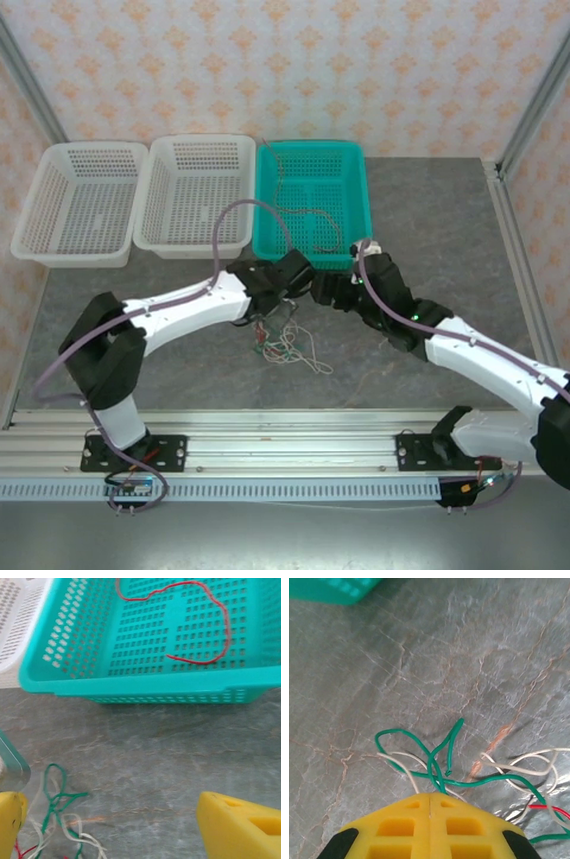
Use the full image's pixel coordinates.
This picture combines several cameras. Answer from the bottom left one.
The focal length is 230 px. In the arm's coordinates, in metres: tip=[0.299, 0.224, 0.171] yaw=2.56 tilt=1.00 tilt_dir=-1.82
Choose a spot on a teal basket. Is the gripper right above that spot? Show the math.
Teal basket: pixel (152, 686)
Going straight down, the gripper lands at: (183, 818)
Gap right in the picture ≈ 0.011 m (measured in the arm's xy plane; from this camera angle, the point appears left of the landing spot)
Gap up in the picture ≈ 0.082 m
Picture right, in the arm's axes = (cos(yaw), sin(yaw)) = (cos(2.56), sin(2.56)) = (-0.836, 0.549)
Picture up, in the arm's axes = (-sin(yaw), cos(yaw)) = (-0.549, -0.836)
Move = gap right × picture right + gap up × picture up = 0.011 × (-0.836, 0.549) + 0.082 × (-0.549, -0.836) = (-0.054, -0.063) m
Target = tip + move = (0.299, 0.224) + (-0.054, -0.063) = (0.245, 0.161) m
Distance to move = √((-0.054)² + (-0.063)²) = 0.083 m
Lined up (within 0.02 m)? 0.083 ≥ 0.02, so no
